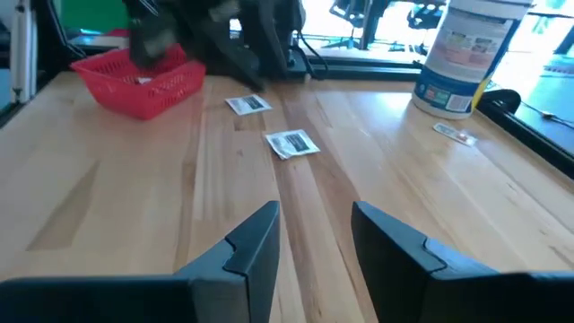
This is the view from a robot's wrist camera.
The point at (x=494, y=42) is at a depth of 41.1 cm.
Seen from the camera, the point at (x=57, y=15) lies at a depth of 43.3 cm.
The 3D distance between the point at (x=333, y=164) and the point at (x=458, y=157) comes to 18.8 cm.
